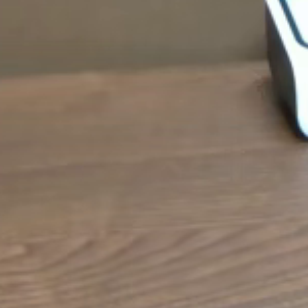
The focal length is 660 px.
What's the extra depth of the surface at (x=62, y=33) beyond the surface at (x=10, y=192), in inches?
About 6.6in.

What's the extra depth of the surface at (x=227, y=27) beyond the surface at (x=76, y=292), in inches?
About 9.7in.

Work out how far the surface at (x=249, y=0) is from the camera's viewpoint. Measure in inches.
About 23.8in.

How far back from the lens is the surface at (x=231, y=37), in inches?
About 24.5in.

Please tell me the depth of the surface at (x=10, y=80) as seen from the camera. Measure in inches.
About 24.8in.

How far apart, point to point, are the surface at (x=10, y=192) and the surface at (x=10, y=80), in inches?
About 7.6in.

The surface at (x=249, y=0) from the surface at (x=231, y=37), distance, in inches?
About 1.5in.

